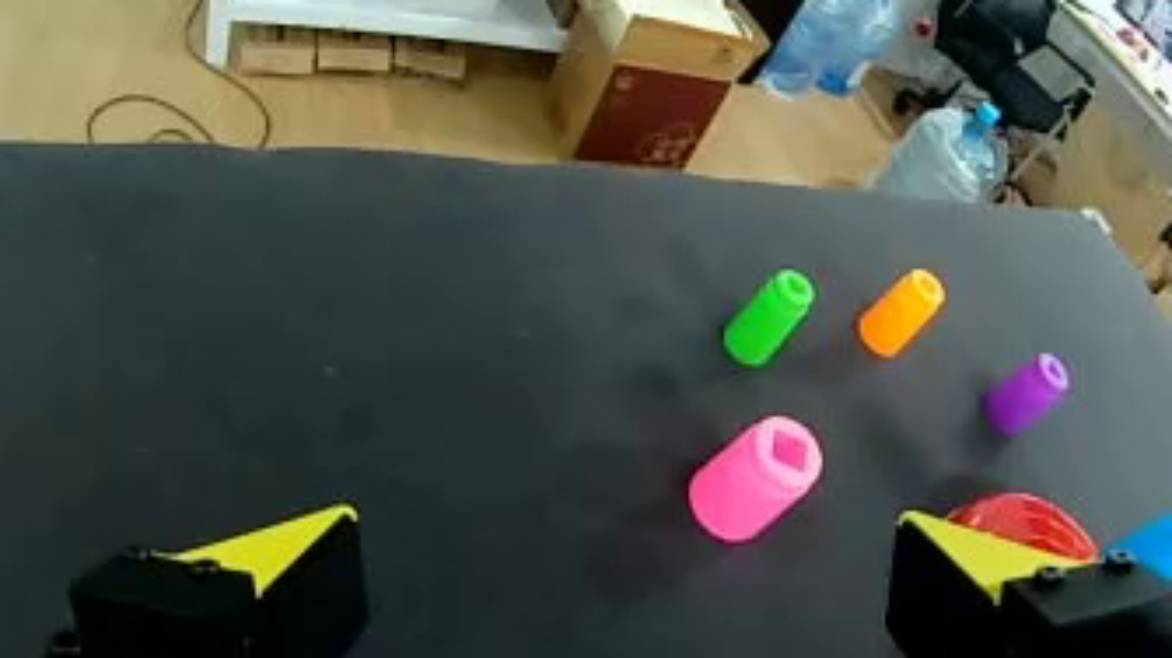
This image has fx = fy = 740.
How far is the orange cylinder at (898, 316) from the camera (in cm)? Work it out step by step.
Physical size ≈ 5.9 cm
Endpoints: (868, 347), (935, 280)
Size in pixels = √((935 − 868)² + (347 − 280)²) = 95 px
Distance = focal length × physical size ÷ size in pixels = 740 × 5.9 ÷ 95 = 46.0 cm
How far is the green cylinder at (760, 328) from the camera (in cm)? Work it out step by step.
Physical size ≈ 5.6 cm
Endpoints: (736, 357), (805, 277)
Size in pixels = √((805 − 736)² + (357 − 277)²) = 106 px
Distance = focal length × physical size ÷ size in pixels = 740 × 5.6 ÷ 106 = 39.1 cm
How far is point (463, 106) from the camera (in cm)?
164.2
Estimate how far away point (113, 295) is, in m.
0.25
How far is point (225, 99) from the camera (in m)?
1.33
